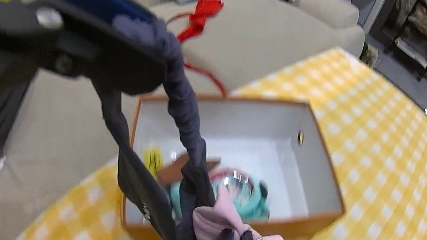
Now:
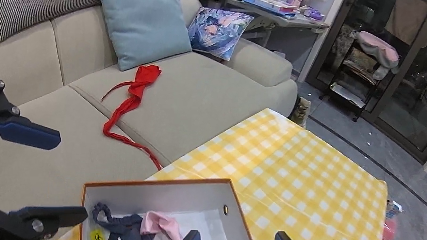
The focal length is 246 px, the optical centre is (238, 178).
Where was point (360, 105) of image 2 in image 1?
[425, 66]
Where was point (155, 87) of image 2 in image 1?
[217, 18]
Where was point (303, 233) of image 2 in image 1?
[377, 177]
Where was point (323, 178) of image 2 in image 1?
[396, 124]
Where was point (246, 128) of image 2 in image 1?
[317, 62]
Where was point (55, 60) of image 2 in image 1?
out of view
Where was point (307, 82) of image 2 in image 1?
[371, 35]
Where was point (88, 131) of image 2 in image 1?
hidden
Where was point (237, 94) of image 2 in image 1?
[305, 31]
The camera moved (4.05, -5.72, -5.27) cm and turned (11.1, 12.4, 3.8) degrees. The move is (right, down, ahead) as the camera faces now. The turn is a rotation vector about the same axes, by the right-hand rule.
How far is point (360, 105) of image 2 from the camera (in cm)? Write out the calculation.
Match in image 1: (425, 66)
Lens distortion: too large to triangulate
Depth: about 202.7 cm
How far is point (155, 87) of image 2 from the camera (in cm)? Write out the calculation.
Match in image 1: (217, 18)
Lens distortion: too large to triangulate
Depth: about 79.1 cm
